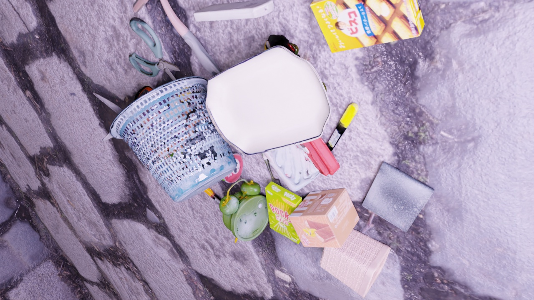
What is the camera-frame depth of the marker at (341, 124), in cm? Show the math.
Edges: (355, 103), (329, 149)
Physical span across the view ≈ 9.5 cm
Span in the image = √((355 - 329)² + (149 - 103)²) = 53 px
Focal length ≈ 380 px
Depth = focal length × physical span / span in the image = 380 × 9.5 / 53 = 68.1 cm
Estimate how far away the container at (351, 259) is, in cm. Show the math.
Edges: (324, 247), (375, 280)
Physical span across the view ≈ 12.5 cm
Span in the image = √((375 - 324)² + (280 - 247)²) = 61 px
Depth = focal length × physical span / span in the image = 380 × 12.5 / 61 = 77.9 cm
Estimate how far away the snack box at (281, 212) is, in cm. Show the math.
Edges: (270, 182), (298, 243)
Physical span across the view ≈ 15.4 cm
Span in the image = √((298 - 270)² + (243 - 182)²) = 67 px
Depth = focal length × physical span / span in the image = 380 × 15.4 / 67 = 87.3 cm
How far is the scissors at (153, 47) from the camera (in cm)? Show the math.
Edges: (132, 18), (174, 80)
Physical span across the view ≈ 17.3 cm
Span in the image = √((174 - 132)² + (80 - 18)²) = 75 px
Depth = focal length × physical span / span in the image = 380 × 17.3 / 75 = 87.7 cm
